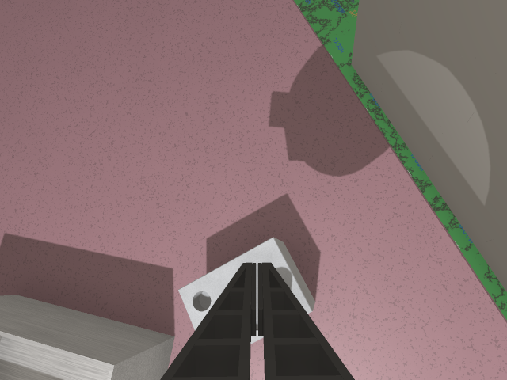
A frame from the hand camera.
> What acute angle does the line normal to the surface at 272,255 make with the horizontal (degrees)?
90°
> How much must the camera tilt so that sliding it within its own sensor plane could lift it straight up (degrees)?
72°
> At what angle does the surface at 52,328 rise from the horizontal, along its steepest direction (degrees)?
90°
